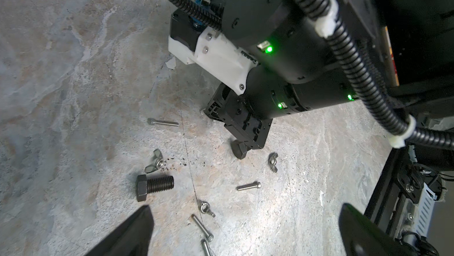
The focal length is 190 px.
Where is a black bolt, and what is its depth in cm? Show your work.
Location: (149, 186)
Edges: (136, 188), (172, 188)
Size in the image = 172 − 136 = 36 px
Actual size ≈ 3.9 cm
Depth = focal length × actual size / size in the image = 190 × 3.9 / 36 = 20.6 cm
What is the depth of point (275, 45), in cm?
10.8
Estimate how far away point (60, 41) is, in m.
0.25
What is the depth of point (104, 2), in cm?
28.6
